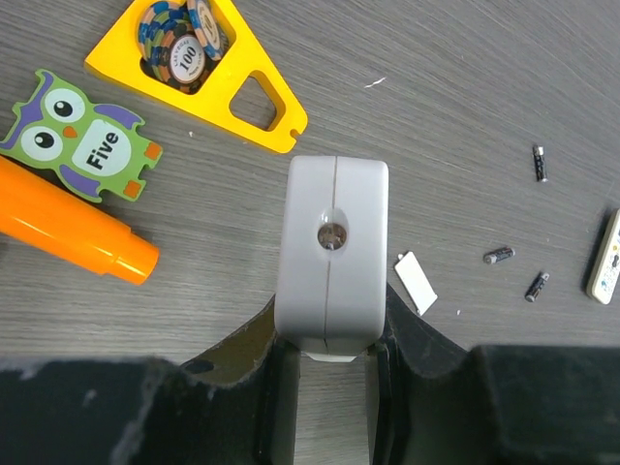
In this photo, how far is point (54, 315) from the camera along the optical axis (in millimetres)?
251

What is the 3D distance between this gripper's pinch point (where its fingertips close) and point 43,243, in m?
0.163

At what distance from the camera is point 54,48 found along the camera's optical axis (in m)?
0.239

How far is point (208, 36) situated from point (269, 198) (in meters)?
0.111

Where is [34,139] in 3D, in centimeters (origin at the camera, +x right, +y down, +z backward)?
(-13.9, -4.7, -22.4)

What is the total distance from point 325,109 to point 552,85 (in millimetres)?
322

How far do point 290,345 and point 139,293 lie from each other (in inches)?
8.05

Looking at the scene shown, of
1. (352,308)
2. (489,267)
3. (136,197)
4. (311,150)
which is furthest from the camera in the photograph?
(489,267)

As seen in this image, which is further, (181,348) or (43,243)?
(181,348)

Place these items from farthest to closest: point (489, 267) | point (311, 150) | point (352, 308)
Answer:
1. point (489, 267)
2. point (311, 150)
3. point (352, 308)

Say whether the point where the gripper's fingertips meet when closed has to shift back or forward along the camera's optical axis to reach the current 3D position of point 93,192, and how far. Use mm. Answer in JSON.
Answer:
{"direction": "forward", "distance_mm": 89}

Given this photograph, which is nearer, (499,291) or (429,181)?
(429,181)

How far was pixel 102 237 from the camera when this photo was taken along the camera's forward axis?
0.766ft

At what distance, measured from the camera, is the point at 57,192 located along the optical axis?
0.743 ft

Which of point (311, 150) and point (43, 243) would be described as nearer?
point (43, 243)

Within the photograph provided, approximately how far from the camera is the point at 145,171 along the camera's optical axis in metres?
0.267

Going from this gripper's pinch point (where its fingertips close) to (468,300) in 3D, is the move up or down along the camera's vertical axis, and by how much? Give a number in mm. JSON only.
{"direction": "down", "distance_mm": 53}

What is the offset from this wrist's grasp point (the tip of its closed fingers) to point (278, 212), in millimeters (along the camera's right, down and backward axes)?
(-33, -33, -164)

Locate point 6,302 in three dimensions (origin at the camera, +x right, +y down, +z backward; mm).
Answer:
(-163, 38, -240)

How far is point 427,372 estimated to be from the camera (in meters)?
0.063

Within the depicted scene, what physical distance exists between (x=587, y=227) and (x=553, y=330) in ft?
0.493

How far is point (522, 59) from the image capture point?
1.438ft

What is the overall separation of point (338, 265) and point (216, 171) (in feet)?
0.756

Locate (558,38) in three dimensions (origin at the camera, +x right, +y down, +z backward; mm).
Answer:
(295, -231, -469)

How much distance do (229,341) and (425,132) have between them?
336 millimetres

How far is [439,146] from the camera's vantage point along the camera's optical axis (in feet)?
1.271

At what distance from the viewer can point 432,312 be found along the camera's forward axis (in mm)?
401
